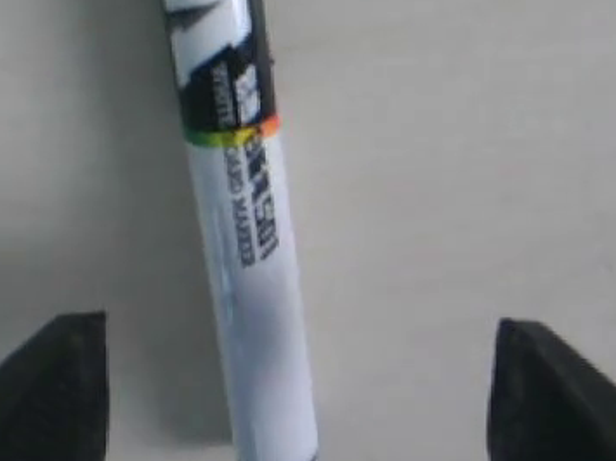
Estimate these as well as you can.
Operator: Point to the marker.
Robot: (247, 264)
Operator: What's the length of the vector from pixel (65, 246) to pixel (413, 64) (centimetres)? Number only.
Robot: 6.7
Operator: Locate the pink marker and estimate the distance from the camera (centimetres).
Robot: Not in this picture.
